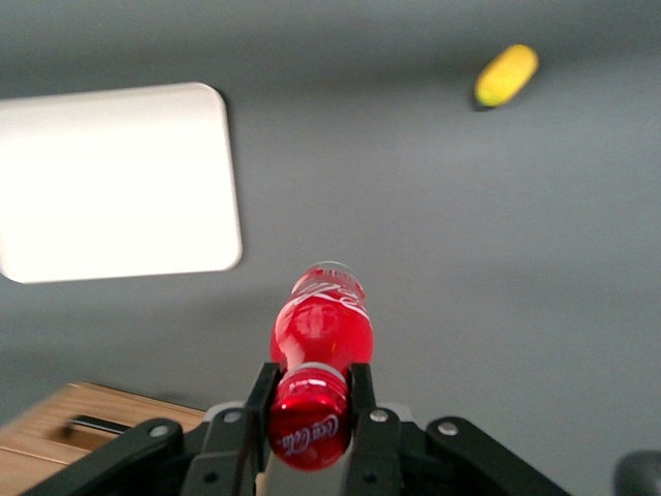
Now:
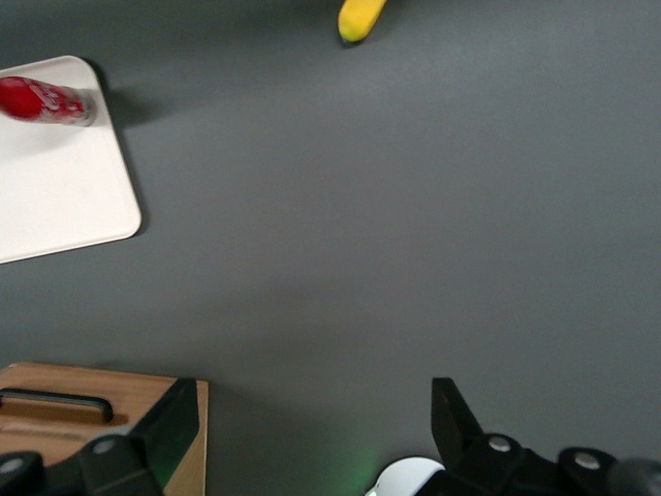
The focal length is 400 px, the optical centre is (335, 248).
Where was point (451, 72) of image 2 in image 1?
[580, 148]
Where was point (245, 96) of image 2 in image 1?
[369, 144]
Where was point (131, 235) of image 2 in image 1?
[229, 269]
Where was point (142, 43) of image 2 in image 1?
[275, 80]
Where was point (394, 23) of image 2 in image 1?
[530, 93]
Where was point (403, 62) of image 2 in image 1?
[533, 132]
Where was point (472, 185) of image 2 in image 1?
[583, 262]
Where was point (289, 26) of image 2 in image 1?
[426, 82]
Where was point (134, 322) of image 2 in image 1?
[210, 357]
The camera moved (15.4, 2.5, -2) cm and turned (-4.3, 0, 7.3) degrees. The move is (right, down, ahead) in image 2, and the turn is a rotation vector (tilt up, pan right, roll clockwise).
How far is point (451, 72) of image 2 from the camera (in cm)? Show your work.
Same point in image 1: (580, 148)
Lens distortion: small
With the camera's turn undone = (580, 148) rotated by (4.3, 0, -7.3) degrees = (569, 84)
Disparity in x = 569 - 451 = 118 px
Pixels from centre = 569 - 335 = 234 px
Depth = (focal length · move right - pixels from centre · move ahead) / disparity = (400 · 15.4 - 234 · (-2)) / 118 = (6160 - (-468)) / 118 = 6628 / 118 = 56.2 cm
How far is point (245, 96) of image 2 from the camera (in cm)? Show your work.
Same point in image 1: (369, 144)
Lens distortion: small
With the camera's turn undone = (369, 144) rotated by (4.3, 0, -7.3) degrees = (354, 108)
Disparity in x = 354 - 245 = 109 px
Pixels from centre = 354 - 335 = 19 px
Depth = (focal length · move right - pixels from centre · move ahead) / disparity = (400 · 15.4 - 19 · (-2)) / 109 = (6160 - (-38)) / 109 = 6198 / 109 = 56.9 cm
